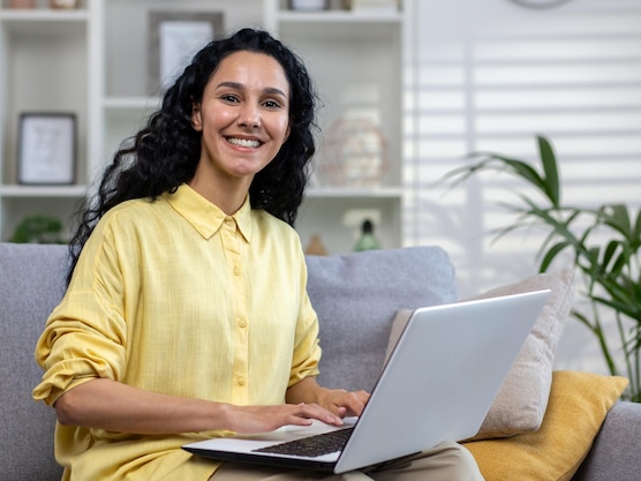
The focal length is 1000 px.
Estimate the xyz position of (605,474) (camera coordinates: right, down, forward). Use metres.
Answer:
(0.53, 0.44, 1.88)

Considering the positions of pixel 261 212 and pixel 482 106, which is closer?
pixel 261 212

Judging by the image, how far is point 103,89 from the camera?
3623 mm

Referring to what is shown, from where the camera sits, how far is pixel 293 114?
6.38ft

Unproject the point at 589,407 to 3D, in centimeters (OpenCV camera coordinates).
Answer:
(52, 32, 193)

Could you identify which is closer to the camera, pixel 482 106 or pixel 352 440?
pixel 352 440

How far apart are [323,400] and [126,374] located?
371 mm

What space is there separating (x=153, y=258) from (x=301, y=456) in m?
0.47

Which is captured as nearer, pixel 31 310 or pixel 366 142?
pixel 31 310

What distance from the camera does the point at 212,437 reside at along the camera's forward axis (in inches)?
64.4

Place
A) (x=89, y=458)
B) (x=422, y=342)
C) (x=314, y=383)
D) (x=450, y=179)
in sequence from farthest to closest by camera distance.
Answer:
(x=450, y=179) > (x=314, y=383) > (x=89, y=458) > (x=422, y=342)

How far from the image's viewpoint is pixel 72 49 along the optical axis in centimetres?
388

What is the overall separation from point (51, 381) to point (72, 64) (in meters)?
2.61

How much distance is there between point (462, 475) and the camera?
147 cm

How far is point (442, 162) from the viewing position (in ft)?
12.1

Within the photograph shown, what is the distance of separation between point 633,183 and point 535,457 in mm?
2121

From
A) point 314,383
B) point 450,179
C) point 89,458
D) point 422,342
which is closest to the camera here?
point 422,342

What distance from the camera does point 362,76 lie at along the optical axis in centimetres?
395

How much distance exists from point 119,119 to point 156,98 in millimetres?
186

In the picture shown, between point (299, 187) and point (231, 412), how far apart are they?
0.61 metres

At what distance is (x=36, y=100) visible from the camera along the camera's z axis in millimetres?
3857

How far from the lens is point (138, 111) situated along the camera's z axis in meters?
3.72

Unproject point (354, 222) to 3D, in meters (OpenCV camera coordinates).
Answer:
(0.13, -0.07, 3.92)
